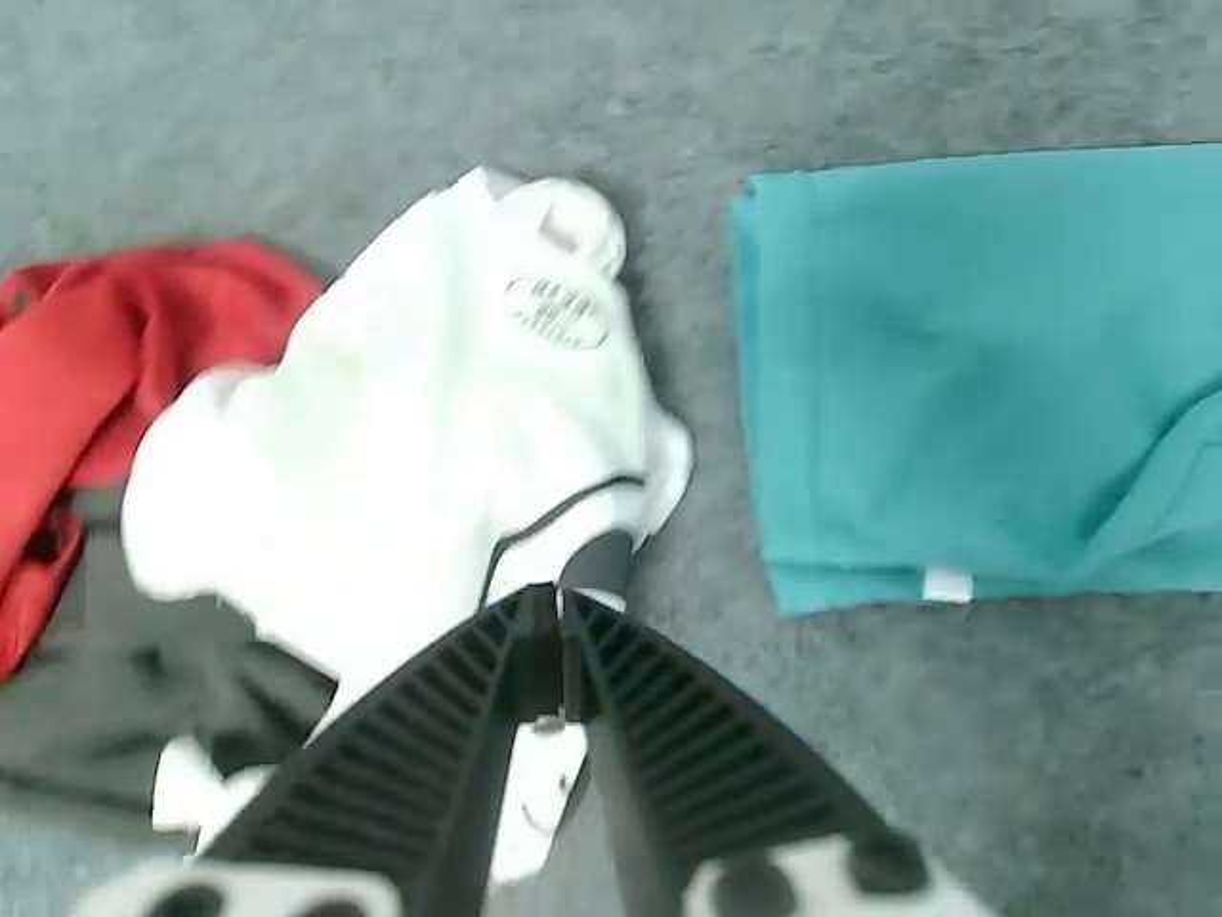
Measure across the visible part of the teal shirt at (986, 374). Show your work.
Physical span: about 14.3 cm
Opposite edges: (975, 158), (999, 595)
Apparent span = sqrt((999 - 975)^2 + (595 - 158)^2) = 438 px
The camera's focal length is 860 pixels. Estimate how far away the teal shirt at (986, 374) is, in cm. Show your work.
Distance from the camera = focal length * physical span / apparent span = 860 * 14.3 / 438 = 28.1 cm
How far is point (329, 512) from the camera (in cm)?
22.2
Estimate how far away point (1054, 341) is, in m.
0.280
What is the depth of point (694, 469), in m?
0.294
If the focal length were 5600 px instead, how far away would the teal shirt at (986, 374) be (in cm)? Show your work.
Distance from the camera = focal length * physical span / apparent span = 5600 * 14.3 / 438 = 182.8 cm
